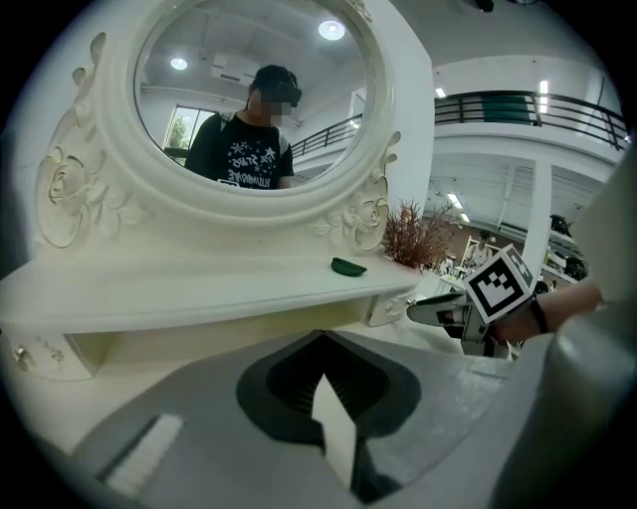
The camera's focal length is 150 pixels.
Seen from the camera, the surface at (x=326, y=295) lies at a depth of 15 centimetres.
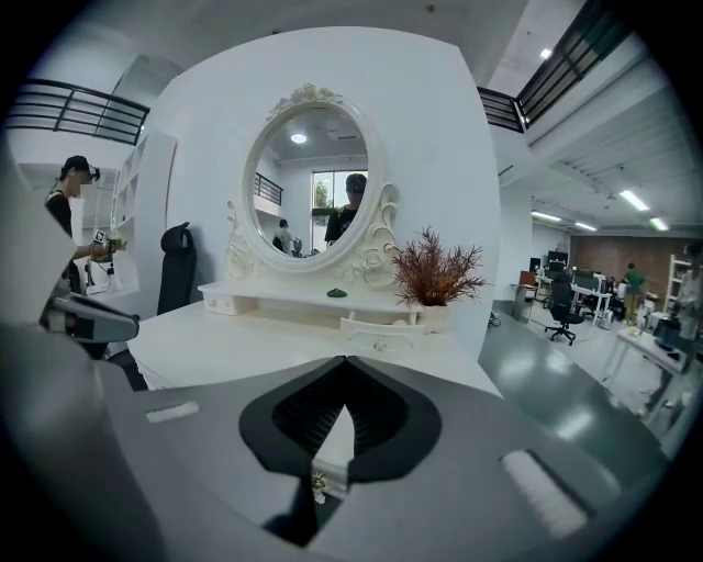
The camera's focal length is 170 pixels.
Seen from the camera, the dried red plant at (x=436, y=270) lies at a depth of 37 centimetres.
